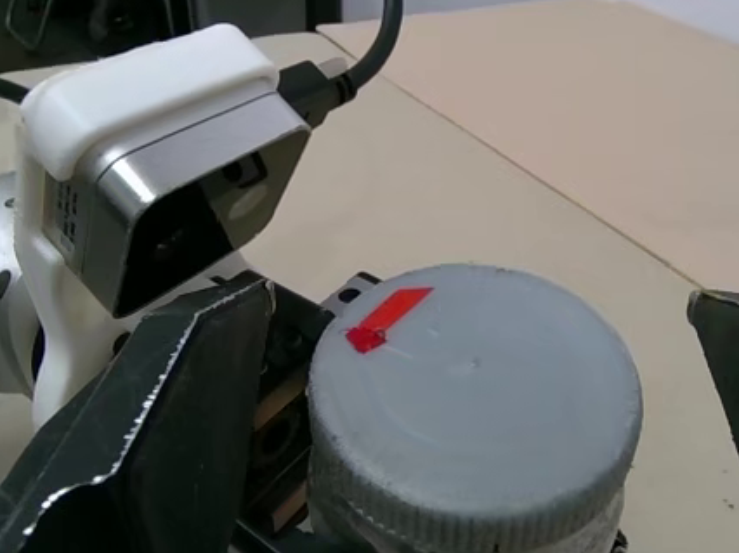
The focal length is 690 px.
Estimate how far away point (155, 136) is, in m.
0.112
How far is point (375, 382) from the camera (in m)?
0.091
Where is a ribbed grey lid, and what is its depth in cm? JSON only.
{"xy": [477, 435], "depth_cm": 8.8}
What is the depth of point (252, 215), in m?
0.143
